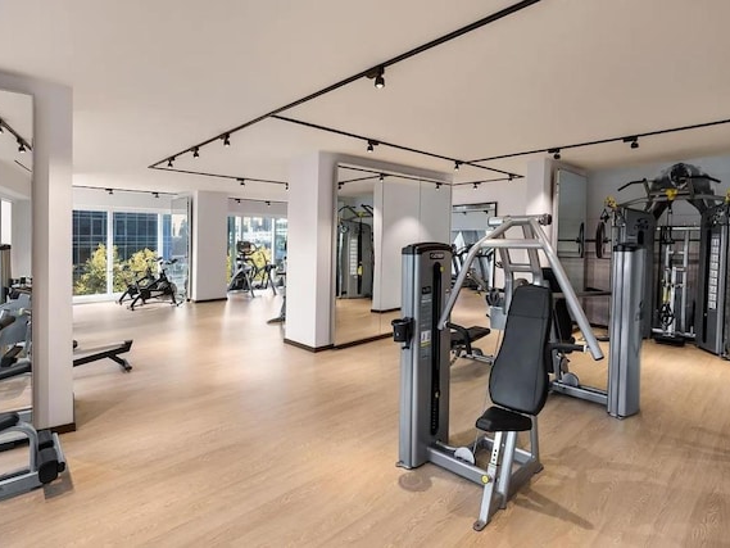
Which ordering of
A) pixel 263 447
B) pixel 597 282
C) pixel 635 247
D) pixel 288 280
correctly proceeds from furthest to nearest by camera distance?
1. pixel 597 282
2. pixel 288 280
3. pixel 635 247
4. pixel 263 447

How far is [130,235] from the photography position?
1013 cm

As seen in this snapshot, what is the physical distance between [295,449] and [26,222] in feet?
8.00

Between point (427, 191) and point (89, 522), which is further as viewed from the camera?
point (427, 191)

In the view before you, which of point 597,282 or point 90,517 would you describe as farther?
point 597,282

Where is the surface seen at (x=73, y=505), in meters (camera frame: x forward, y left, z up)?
(2.34, 1.51, -1.20)

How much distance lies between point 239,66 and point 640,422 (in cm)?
388

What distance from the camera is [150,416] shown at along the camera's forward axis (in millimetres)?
3517

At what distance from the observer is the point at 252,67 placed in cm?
286

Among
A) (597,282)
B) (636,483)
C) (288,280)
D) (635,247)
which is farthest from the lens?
(597,282)

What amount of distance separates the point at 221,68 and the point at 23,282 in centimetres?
204

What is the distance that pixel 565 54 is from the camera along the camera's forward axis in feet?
8.63

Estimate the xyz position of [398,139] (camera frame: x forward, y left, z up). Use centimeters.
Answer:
(478, -36, 145)

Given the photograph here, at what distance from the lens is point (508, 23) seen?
2289 mm

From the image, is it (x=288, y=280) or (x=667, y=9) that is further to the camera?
(x=288, y=280)

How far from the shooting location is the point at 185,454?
289 centimetres

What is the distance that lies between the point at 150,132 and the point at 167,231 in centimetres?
655

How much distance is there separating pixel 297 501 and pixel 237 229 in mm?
9669

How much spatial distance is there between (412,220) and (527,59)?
4056 mm

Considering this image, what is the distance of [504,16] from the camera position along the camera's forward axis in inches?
86.6

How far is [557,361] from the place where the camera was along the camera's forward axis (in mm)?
4126

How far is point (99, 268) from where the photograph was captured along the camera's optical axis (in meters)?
9.52

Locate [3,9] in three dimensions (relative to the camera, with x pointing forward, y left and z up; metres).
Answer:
(2.21, 1.77, 1.29)
